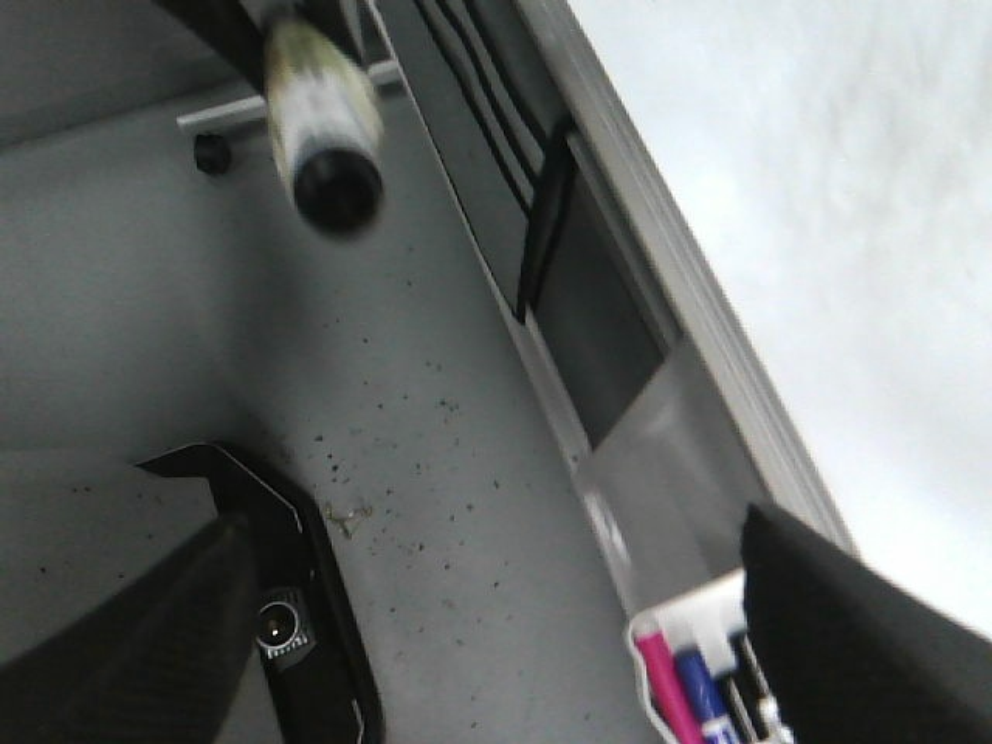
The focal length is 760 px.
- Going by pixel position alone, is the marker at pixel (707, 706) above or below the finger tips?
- Below
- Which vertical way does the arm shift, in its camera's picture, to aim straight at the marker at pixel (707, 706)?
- Down
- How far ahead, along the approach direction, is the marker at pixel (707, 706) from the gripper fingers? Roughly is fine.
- Roughly 191 mm
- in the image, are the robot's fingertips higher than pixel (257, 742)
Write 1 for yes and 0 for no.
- 1
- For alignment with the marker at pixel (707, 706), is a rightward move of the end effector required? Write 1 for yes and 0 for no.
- 1
